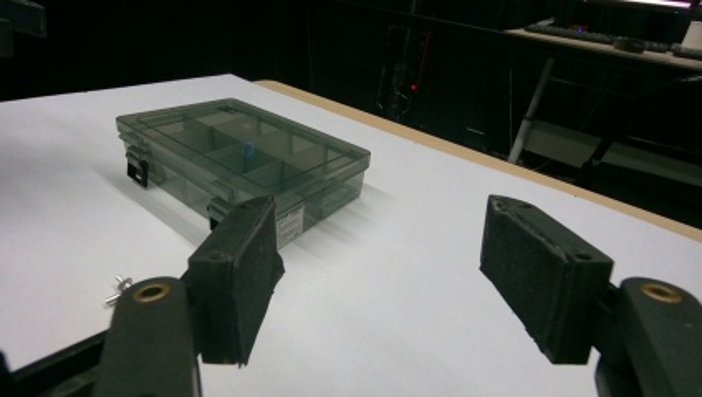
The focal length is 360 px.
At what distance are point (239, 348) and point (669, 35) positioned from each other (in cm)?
185.4

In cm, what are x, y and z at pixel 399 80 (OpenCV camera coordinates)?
(25.9, -61.5, 187.7)

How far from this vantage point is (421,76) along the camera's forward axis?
1.907m

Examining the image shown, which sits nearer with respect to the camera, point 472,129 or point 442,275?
point 442,275

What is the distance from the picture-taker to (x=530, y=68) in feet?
5.284

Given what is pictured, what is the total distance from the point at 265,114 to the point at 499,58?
1.602 meters

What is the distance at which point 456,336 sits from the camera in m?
0.223

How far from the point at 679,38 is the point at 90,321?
6.144ft

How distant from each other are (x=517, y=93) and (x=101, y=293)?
181.2 centimetres

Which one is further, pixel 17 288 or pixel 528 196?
pixel 528 196

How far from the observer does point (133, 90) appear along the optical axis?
1.754 feet

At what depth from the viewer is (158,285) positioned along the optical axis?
6.7 cm

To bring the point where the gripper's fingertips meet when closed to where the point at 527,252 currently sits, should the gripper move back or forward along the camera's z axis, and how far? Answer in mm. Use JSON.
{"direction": "back", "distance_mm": 33}

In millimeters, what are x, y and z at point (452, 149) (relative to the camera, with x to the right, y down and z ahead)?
(154, -72, 541)

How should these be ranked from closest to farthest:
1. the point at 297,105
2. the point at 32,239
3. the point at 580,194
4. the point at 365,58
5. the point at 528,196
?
1. the point at 32,239
2. the point at 528,196
3. the point at 580,194
4. the point at 297,105
5. the point at 365,58

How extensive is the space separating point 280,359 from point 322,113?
417 millimetres

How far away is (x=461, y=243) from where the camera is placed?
12.03 inches

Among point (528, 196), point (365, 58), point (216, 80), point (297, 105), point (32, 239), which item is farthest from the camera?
point (365, 58)

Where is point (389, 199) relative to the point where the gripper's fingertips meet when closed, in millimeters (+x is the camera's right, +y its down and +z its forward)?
(30, -5, 241)

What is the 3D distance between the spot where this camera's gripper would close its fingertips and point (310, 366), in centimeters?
12.2

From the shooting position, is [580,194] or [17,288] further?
[580,194]

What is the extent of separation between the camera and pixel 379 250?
0.939 feet

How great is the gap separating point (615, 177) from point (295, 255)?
3.342 feet

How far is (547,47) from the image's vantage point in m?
1.197

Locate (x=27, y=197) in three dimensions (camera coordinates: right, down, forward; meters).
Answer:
(-0.262, 0.000, 0.289)

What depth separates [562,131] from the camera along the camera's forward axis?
148.5 centimetres

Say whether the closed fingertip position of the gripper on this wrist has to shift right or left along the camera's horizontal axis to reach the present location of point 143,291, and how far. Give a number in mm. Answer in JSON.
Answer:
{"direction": "left", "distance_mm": 47}
